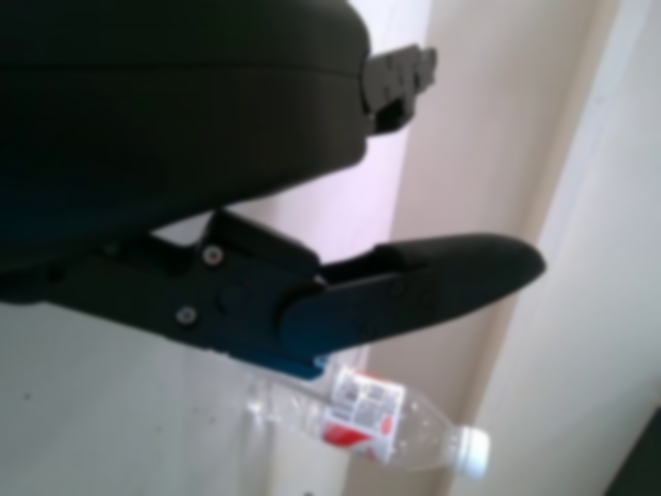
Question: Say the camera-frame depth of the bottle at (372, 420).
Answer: 23.6 cm

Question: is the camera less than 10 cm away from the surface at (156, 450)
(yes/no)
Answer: no

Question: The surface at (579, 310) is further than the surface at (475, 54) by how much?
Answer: 10.1 cm

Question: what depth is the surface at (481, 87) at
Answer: 48.9 cm

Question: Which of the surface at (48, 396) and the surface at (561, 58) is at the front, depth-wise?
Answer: the surface at (48, 396)

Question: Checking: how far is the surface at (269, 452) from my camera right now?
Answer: 32.6 cm

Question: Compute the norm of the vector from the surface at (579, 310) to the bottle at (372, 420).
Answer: 48.1 cm

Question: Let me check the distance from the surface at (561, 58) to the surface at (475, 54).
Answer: 9.3 cm

